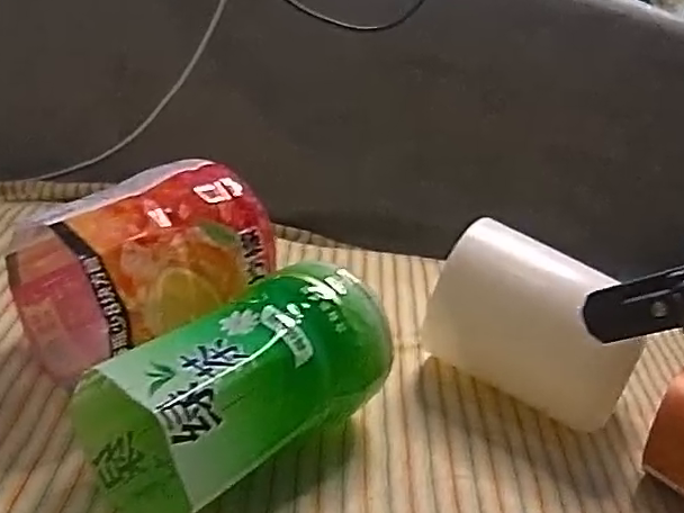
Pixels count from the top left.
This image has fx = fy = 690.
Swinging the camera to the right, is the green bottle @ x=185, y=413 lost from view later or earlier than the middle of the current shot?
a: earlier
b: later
a
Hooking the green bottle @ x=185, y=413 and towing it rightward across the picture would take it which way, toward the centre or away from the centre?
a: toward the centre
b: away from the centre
a
